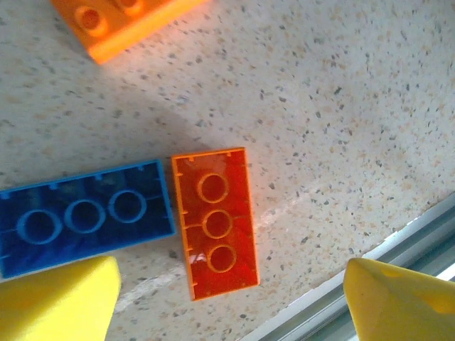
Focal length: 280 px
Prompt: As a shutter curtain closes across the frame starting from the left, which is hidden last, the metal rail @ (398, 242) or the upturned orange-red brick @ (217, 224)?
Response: The metal rail

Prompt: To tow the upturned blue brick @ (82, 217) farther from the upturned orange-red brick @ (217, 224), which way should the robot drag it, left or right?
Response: Left

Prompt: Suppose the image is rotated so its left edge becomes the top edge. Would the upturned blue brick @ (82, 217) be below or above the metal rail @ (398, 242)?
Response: Above

